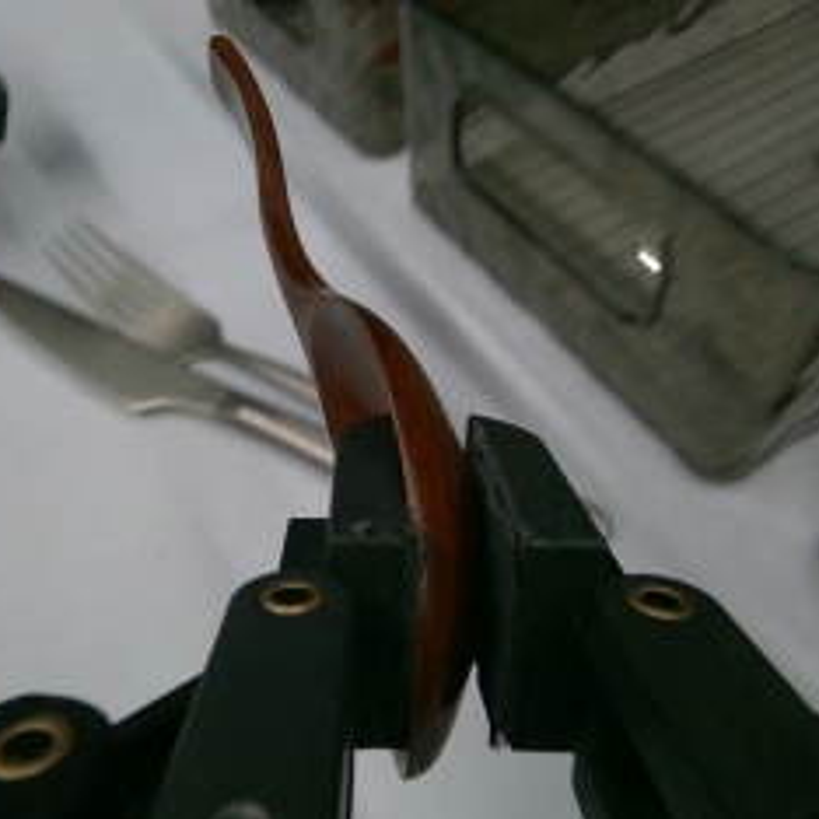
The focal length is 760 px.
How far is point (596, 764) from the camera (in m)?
0.070
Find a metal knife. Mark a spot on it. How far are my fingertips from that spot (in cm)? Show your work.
Where the fingertips would meet: pixel (416, 465), depth ≈ 11.2 cm
Metal knife: pixel (138, 376), depth ≈ 23.5 cm
Forward = object depth − fingertip depth = 23.5 − 11.2 = 12.3 cm
Right of the fingertips ≈ -7.6 cm
Down from the fingertips ≈ -2.0 cm
Distance = √(forward² + right² + down²) = √(12.3² + (-7.6)² + (-2.0)²) = 14.6 cm
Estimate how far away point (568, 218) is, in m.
0.258
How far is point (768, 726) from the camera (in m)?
0.054
